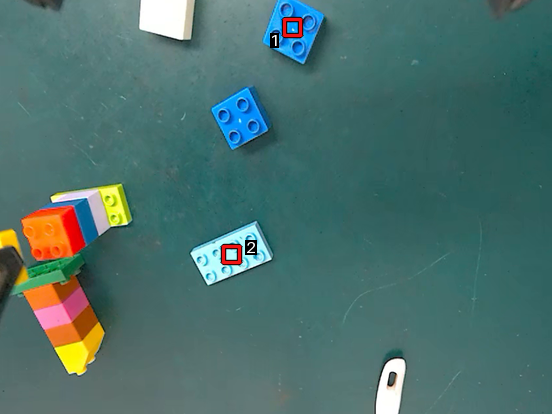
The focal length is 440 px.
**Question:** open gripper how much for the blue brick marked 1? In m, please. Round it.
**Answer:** 0.03 m

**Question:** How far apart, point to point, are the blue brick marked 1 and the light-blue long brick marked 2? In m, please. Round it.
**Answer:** 0.17 m

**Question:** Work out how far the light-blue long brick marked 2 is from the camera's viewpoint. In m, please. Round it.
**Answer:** 0.37 m

